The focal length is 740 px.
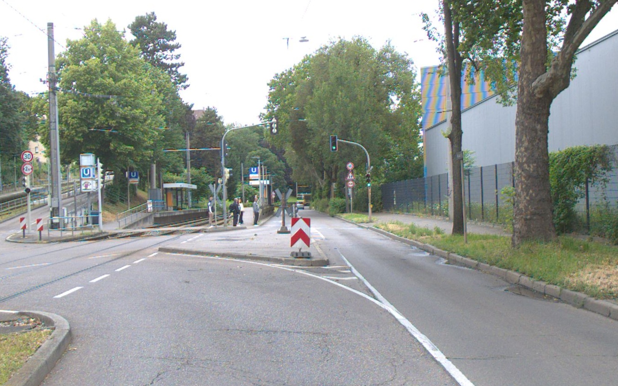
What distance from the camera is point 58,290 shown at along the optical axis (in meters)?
13.0

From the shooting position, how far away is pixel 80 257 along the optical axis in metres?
22.4

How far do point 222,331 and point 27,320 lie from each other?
285cm

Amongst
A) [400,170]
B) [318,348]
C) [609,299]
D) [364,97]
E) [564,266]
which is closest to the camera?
[318,348]

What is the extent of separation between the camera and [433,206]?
47712mm

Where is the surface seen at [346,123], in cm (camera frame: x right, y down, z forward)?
(324, -567, 6342)

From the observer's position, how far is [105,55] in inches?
2219

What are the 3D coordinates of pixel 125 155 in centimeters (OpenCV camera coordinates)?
(-1458, -281, 5853)

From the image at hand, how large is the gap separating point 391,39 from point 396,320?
64.9 m

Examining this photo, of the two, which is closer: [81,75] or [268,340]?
[268,340]

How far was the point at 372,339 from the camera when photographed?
333 inches

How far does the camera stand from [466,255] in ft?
64.5

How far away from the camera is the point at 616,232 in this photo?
66.7 feet

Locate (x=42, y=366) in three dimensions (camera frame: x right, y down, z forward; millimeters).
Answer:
(-2320, 1437, 6426)

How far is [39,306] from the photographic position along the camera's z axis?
11.0 metres

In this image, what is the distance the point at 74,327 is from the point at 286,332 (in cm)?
253

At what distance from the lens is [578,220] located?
80.0ft

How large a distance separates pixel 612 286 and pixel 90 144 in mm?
48649

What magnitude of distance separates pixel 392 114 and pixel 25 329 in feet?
211

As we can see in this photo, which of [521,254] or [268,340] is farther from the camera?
[521,254]

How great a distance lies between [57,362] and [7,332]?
7.67 feet

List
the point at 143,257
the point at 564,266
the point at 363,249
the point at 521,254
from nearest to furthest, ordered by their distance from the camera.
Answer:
the point at 564,266 < the point at 521,254 < the point at 143,257 < the point at 363,249

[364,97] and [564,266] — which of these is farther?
[364,97]
